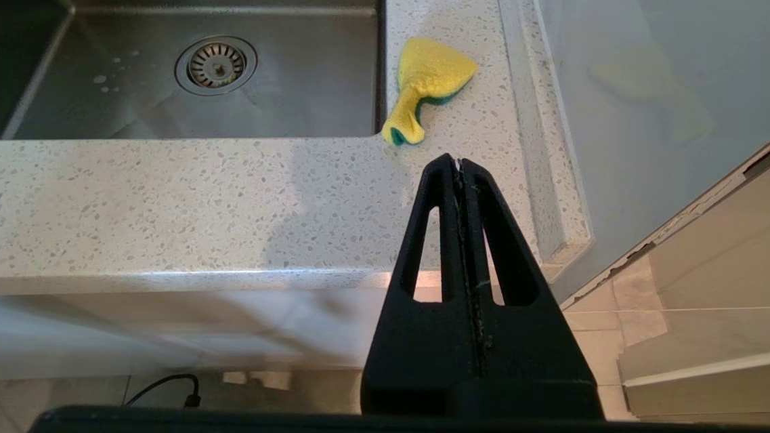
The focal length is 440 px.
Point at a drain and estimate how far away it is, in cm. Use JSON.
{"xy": [216, 62], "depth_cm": 64.3}
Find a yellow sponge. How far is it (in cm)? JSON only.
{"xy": [436, 69], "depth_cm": 34.7}
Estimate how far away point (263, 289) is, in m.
0.308
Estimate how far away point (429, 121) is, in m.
0.344
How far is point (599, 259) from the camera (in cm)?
25.2
